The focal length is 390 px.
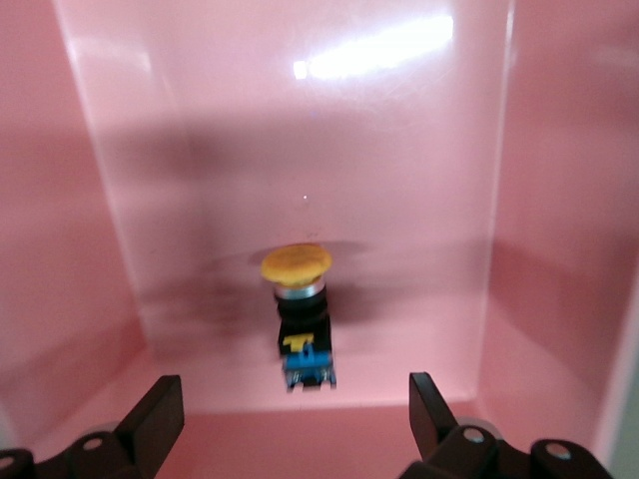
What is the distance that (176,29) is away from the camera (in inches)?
7.27

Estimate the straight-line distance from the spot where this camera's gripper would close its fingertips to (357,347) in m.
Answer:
0.094

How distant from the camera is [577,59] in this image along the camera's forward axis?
5.54 inches

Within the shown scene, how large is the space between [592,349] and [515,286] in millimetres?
54

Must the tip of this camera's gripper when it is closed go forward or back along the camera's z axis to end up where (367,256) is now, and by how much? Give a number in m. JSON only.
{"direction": "forward", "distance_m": 0.063}

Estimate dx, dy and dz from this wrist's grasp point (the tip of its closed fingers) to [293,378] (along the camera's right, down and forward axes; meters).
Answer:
(-0.005, 0.018, 0.053)

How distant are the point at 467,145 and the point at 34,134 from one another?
210 millimetres

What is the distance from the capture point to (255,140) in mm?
203

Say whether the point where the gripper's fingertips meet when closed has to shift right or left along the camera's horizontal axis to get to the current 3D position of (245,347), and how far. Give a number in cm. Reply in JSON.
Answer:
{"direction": "left", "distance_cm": 3.9}

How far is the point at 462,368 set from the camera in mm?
255

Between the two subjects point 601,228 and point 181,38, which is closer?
point 601,228

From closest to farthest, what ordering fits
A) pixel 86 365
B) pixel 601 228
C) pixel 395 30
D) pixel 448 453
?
1. pixel 448 453
2. pixel 601 228
3. pixel 395 30
4. pixel 86 365

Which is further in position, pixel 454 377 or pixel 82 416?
pixel 454 377

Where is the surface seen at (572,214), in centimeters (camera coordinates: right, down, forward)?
(9.8, -1.1, 15.1)

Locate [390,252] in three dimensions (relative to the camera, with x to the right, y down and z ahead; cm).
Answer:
(4.0, 0.7, 22.6)

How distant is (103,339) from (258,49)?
178mm

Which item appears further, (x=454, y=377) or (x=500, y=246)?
(x=454, y=377)

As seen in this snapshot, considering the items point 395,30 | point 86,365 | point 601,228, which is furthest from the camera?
point 86,365

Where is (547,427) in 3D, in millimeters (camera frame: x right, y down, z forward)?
(106, 87, 179)

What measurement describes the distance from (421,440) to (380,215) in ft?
0.392

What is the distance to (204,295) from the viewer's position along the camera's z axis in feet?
0.783

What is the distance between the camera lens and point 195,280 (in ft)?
0.771

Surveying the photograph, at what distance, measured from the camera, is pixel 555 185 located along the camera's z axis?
6.26 inches

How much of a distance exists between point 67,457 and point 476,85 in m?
0.217

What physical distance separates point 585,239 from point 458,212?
7.6cm

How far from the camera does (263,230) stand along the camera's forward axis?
0.222 metres

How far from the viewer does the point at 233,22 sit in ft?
0.602
